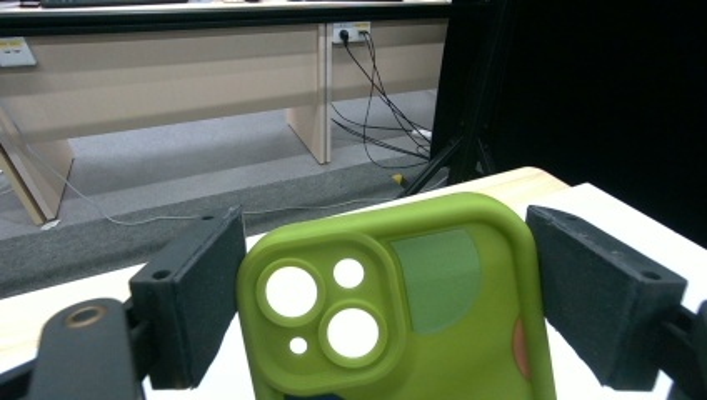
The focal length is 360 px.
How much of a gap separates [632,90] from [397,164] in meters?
1.053

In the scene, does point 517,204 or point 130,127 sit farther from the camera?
point 130,127

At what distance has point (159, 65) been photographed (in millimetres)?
1346

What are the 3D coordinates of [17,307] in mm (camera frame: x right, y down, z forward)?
(-341, 109, 366)

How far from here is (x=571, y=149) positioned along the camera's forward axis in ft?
3.759

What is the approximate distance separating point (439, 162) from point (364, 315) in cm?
149.1

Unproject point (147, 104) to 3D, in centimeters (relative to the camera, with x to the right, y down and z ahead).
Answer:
(-80.8, -38.0, 141.6)

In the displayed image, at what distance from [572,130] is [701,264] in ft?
2.662

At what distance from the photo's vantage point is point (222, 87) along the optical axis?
1.493 metres

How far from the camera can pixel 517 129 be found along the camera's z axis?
4.329 ft

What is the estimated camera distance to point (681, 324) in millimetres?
64

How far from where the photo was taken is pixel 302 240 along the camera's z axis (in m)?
0.086

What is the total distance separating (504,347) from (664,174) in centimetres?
112.8

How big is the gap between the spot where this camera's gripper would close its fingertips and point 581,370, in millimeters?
309

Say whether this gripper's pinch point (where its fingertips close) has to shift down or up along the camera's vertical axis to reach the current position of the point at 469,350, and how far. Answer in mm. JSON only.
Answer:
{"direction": "down", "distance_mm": 29}

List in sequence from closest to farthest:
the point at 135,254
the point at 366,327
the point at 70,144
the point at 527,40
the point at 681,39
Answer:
the point at 366,327
the point at 681,39
the point at 527,40
the point at 135,254
the point at 70,144

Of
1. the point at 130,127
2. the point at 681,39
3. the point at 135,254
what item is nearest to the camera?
the point at 681,39

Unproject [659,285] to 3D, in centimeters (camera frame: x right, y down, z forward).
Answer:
(5.3, 1.5, 6.2)

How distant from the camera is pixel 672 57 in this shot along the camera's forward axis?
847 mm

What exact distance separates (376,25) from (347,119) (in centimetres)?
74.5

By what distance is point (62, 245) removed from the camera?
1341mm

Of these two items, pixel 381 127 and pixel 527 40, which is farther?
pixel 381 127

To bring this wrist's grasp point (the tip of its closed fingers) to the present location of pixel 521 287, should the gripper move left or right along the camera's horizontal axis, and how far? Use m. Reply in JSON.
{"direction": "right", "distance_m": 0.031}

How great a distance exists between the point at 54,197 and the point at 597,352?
1.941 m

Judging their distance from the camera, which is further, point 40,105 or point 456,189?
point 40,105

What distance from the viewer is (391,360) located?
0.085 m

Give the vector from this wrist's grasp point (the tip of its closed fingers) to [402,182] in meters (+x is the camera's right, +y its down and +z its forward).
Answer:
(0.230, -0.094, 1.628)
